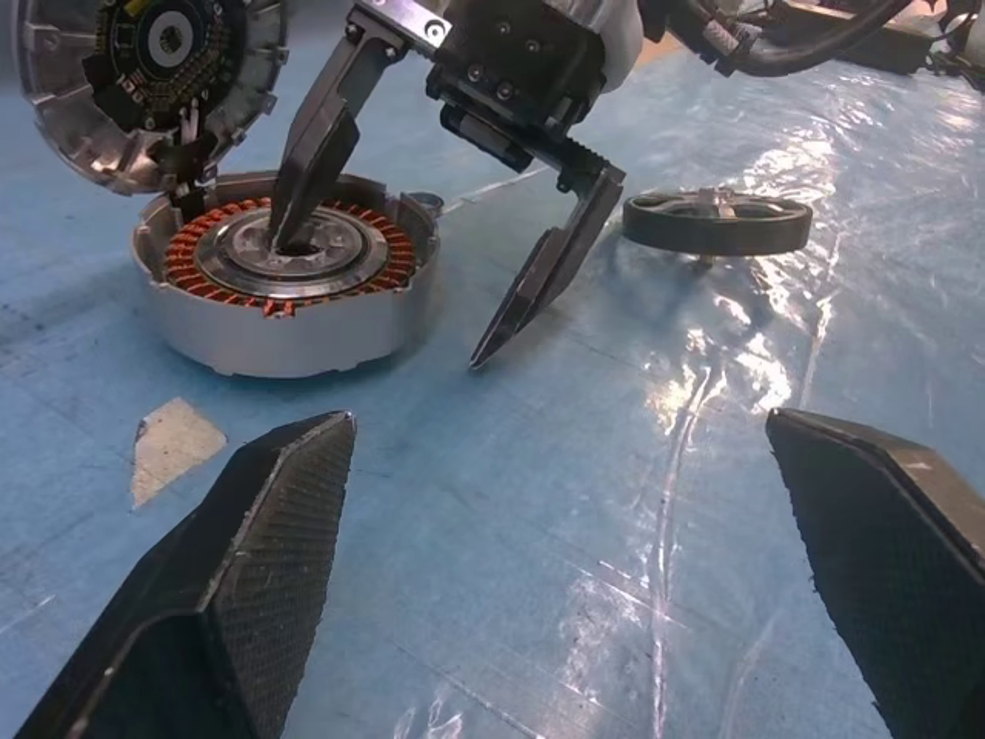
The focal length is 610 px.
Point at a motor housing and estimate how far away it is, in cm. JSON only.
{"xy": [287, 287], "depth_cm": 17.8}
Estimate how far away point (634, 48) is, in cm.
18.2
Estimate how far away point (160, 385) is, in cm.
18.4
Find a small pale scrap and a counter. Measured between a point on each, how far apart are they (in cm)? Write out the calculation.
Small pale scrap: pixel (176, 445), depth ≈ 16.7 cm
Counter: pixel (647, 508), depth ≈ 16.8 cm
Gap in the image plane ≈ 13.2 cm
Depth gap = 16.8 - 16.7 = 0.1 cm
Straight-line distance = √(gap in the image plane² + depth gap²) = √(13.2² + 0.1²) = 13.2 cm
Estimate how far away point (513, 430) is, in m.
0.19
